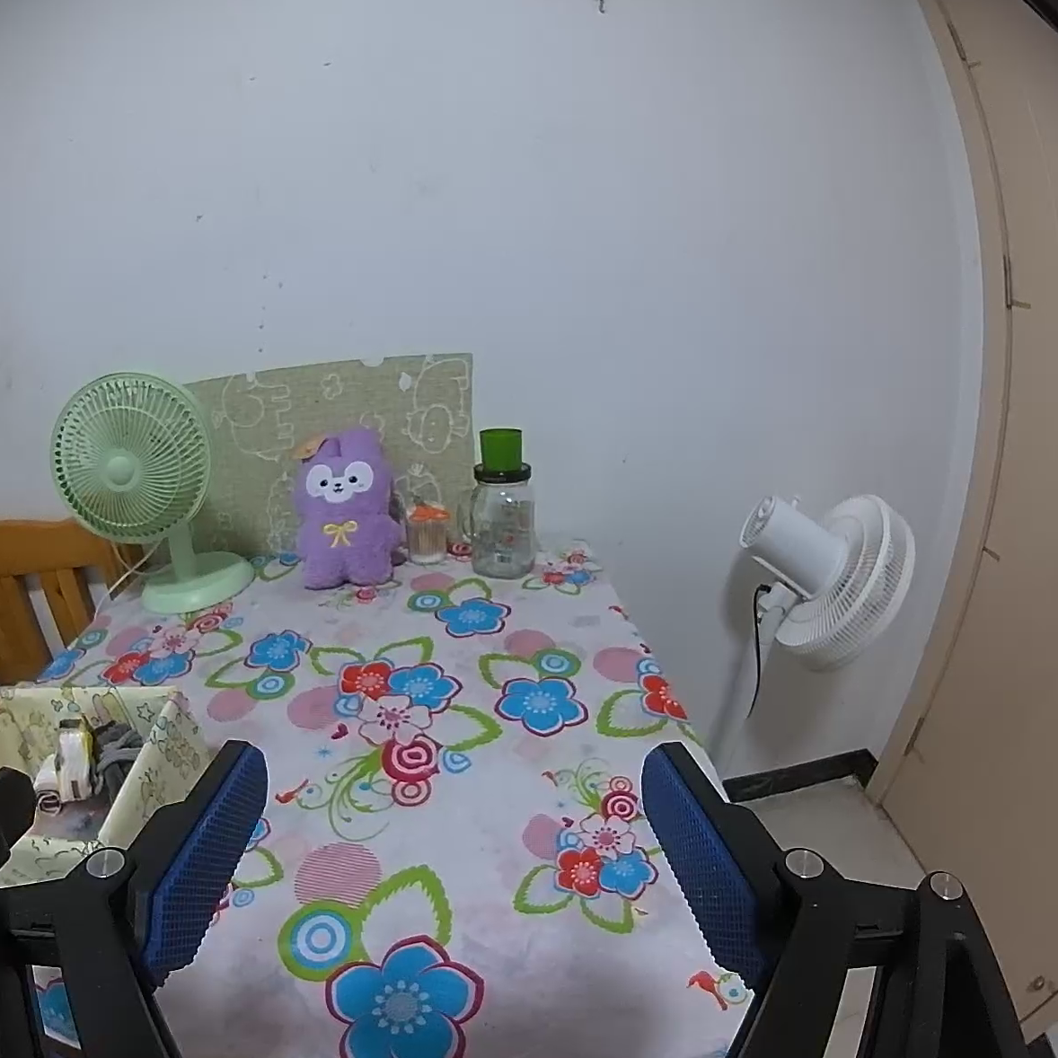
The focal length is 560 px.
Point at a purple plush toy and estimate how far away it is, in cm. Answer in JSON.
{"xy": [349, 534], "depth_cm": 70.1}
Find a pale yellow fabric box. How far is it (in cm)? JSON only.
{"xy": [10, 729], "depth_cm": 34.9}
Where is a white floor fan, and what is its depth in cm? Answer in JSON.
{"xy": [843, 567], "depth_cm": 66.1}
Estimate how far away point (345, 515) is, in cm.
70.4
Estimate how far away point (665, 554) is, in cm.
87.8
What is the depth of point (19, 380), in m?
0.679
